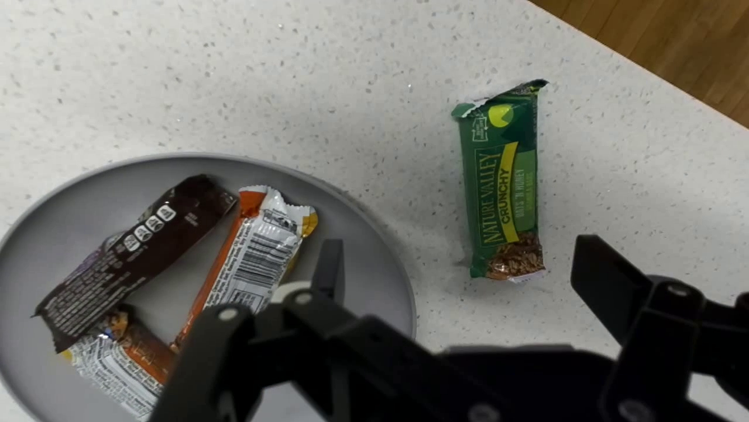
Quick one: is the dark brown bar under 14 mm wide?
No.
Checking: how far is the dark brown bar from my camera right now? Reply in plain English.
Relative to the camera, the dark brown bar sits at a depth of 230 mm.
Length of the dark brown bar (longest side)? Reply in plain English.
The length of the dark brown bar is about 126 mm.
